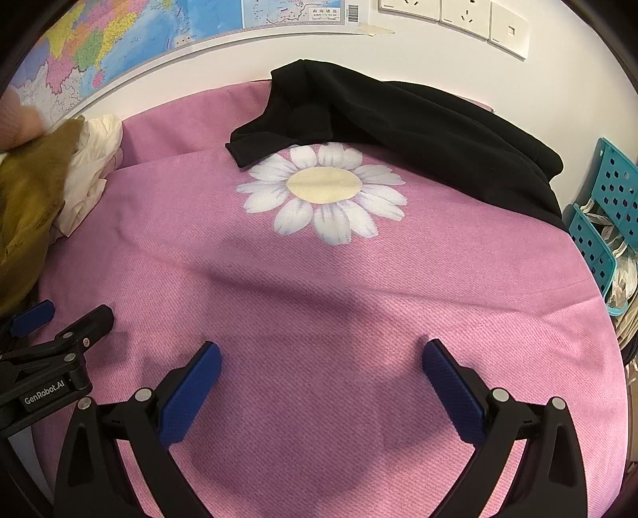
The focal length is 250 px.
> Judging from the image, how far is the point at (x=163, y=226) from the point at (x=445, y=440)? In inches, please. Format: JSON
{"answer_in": 9.6}
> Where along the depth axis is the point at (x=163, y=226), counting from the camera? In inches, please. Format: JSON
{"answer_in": 7.0}
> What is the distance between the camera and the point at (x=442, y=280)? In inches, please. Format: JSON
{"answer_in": 5.5}
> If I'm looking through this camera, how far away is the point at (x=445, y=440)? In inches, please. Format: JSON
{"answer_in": 3.4}
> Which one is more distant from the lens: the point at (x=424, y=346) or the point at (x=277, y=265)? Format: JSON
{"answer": "point at (x=277, y=265)"}
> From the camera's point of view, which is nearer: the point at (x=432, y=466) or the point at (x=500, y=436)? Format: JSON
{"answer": "point at (x=500, y=436)"}
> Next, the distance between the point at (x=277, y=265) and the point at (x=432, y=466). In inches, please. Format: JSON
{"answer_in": 5.5}
